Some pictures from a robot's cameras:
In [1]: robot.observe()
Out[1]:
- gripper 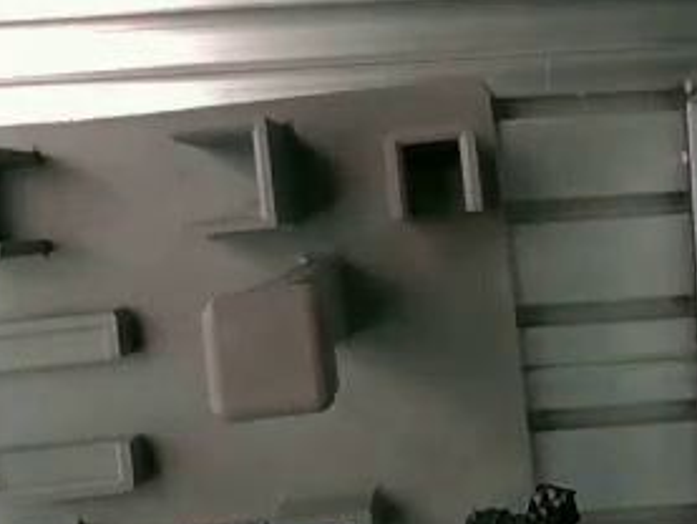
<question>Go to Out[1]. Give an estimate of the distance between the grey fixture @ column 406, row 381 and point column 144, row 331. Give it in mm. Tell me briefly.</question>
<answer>Looks like 99 mm.</answer>
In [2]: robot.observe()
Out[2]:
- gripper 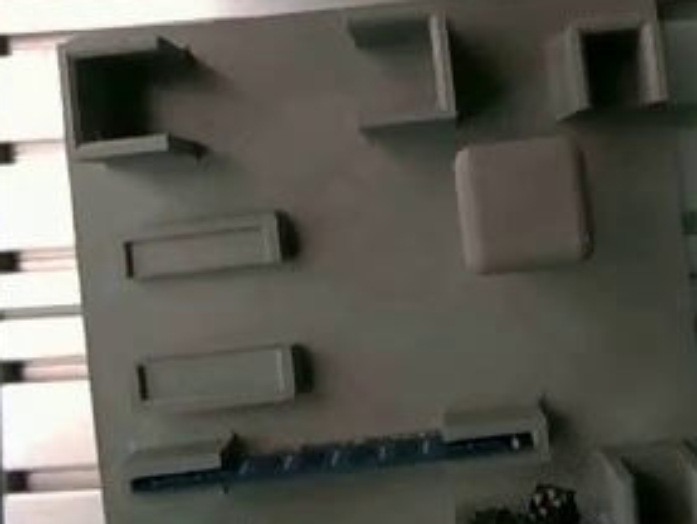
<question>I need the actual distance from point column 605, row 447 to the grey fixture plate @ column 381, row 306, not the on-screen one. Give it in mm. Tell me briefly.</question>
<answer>Just about 95 mm.</answer>
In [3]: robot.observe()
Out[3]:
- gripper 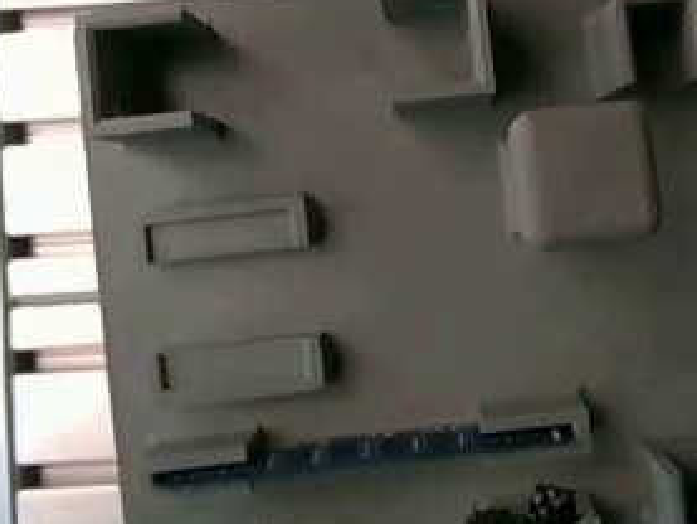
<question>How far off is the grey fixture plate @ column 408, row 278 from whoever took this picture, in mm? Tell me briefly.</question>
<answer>Roughly 343 mm from the viewpoint.</answer>
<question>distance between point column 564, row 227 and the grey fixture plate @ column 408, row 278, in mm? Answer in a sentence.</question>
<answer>The distance is about 144 mm.</answer>
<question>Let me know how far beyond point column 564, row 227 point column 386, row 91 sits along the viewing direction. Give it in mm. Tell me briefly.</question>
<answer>Estimated 137 mm.</answer>
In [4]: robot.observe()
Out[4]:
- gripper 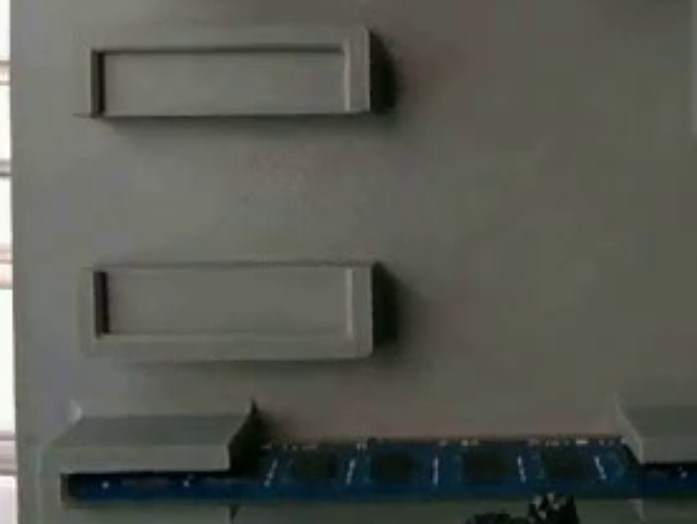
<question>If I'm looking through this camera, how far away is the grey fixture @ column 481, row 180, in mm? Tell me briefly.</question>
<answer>Somewhere near 203 mm.</answer>
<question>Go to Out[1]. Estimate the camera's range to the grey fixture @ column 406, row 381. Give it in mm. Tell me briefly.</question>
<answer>Maybe 377 mm.</answer>
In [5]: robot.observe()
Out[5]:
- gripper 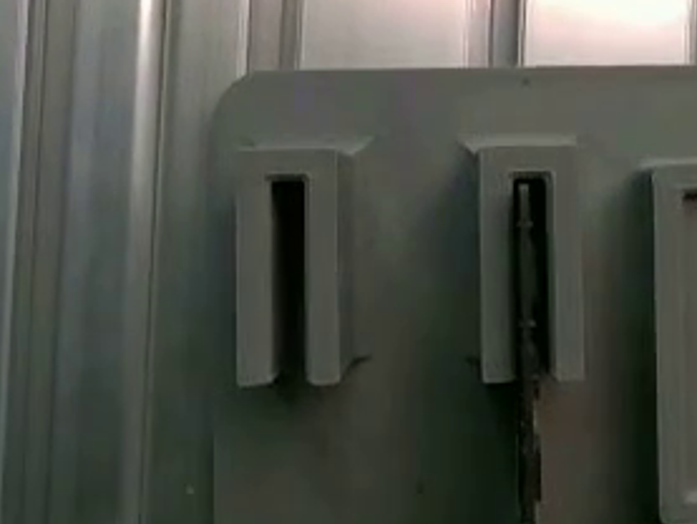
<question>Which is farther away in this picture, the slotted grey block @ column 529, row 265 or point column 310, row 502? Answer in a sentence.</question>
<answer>I'd go with point column 310, row 502.</answer>
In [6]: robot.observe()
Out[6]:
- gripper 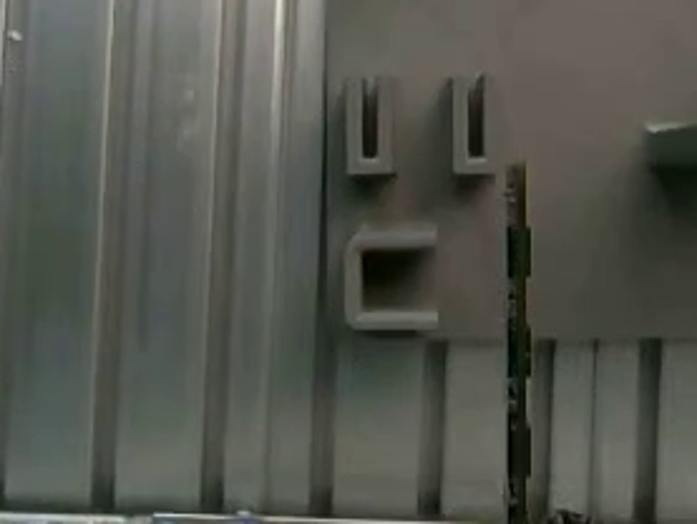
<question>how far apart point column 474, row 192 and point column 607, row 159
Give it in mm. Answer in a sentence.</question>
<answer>I'd say 50 mm.</answer>
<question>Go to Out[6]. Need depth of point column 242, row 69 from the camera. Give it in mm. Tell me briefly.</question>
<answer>365 mm from the camera.</answer>
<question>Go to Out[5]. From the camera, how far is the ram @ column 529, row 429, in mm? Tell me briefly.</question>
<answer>About 156 mm.</answer>
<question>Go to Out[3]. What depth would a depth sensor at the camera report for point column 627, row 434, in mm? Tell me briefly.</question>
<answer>341 mm.</answer>
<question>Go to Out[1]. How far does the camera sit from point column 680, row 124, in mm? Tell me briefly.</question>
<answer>About 367 mm from the camera.</answer>
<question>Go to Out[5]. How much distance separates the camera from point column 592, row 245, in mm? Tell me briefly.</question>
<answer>Roughly 168 mm from the viewpoint.</answer>
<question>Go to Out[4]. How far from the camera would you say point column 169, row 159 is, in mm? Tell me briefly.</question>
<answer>Roughly 208 mm from the viewpoint.</answer>
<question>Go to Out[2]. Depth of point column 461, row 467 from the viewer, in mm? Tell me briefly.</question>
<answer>Roughly 363 mm.</answer>
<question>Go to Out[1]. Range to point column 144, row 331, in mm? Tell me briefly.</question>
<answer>Somewhere near 383 mm.</answer>
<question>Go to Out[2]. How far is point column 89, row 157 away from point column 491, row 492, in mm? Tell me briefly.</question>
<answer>Straight line: 181 mm.</answer>
